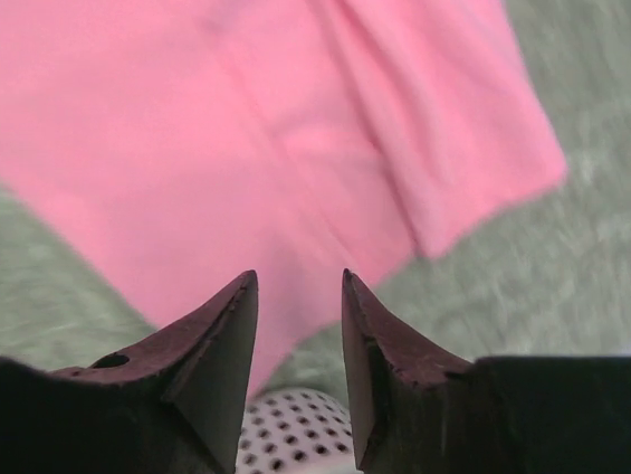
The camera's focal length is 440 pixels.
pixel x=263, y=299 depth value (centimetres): 25.8
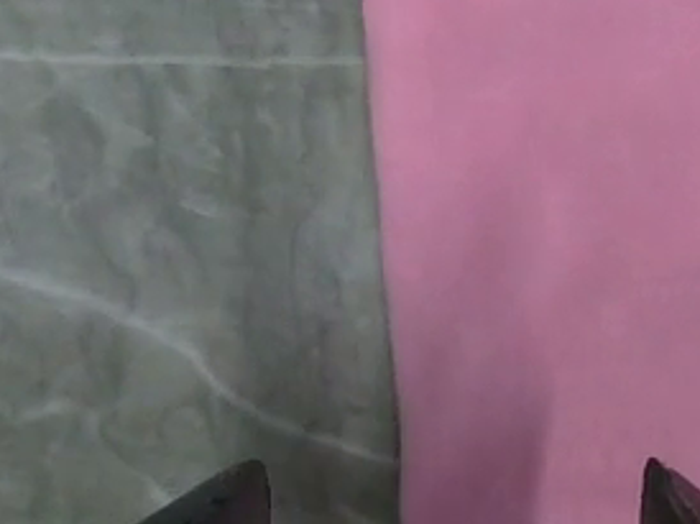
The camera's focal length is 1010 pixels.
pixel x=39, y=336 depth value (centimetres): 18.7
